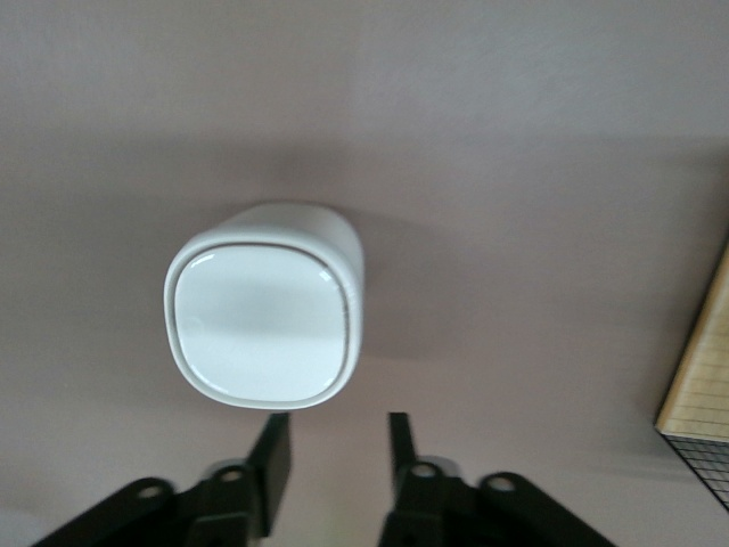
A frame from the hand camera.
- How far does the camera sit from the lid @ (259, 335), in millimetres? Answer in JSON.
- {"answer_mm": 290}
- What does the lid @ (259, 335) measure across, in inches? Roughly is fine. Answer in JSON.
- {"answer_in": 5}
